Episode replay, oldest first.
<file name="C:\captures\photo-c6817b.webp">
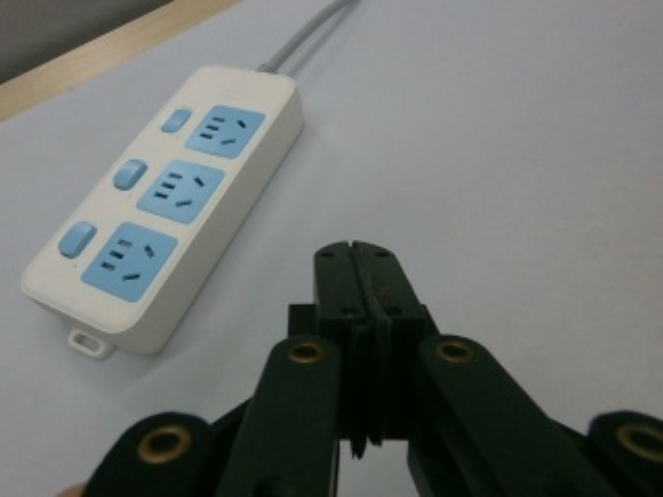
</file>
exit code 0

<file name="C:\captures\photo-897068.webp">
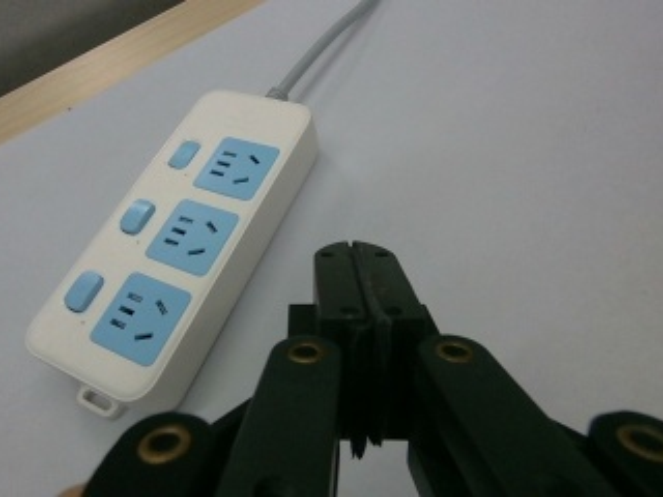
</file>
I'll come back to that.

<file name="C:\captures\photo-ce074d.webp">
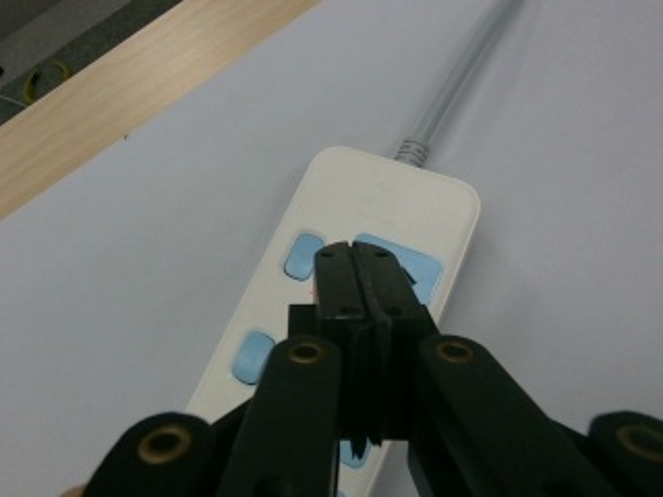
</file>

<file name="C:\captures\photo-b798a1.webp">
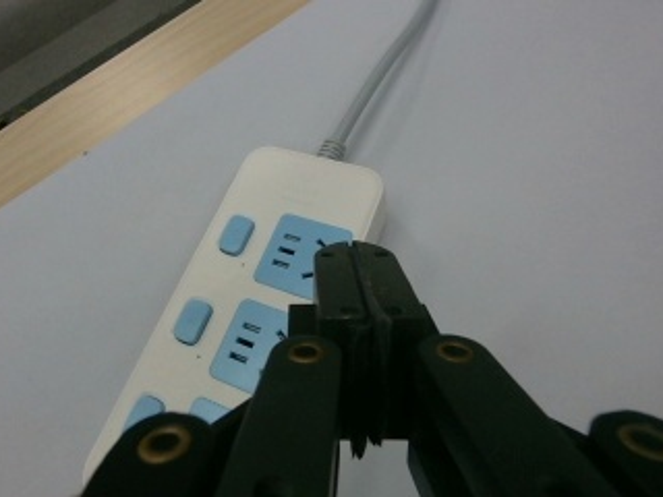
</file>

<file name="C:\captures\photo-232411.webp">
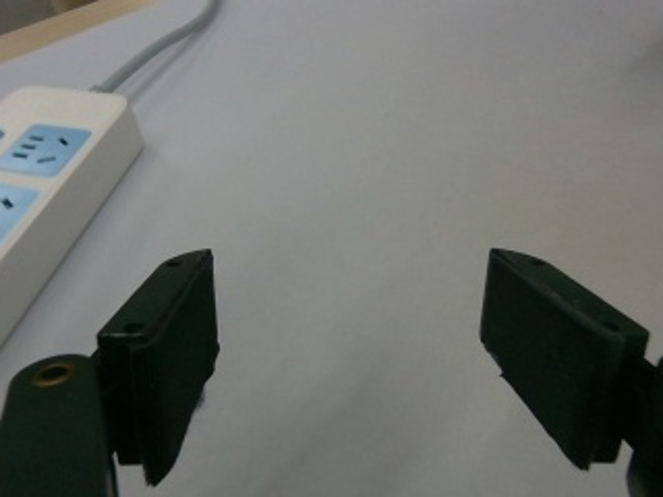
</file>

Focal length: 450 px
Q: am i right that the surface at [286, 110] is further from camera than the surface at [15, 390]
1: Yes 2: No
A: 1: Yes
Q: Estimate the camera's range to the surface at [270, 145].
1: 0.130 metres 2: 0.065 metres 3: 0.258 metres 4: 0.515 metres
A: 3: 0.258 metres
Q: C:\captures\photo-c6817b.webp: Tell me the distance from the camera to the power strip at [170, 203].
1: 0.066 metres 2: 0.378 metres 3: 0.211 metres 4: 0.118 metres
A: 3: 0.211 metres
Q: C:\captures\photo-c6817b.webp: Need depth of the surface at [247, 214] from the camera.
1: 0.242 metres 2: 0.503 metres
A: 1: 0.242 metres
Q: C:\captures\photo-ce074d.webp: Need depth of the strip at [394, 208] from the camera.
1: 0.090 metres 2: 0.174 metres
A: 2: 0.174 metres
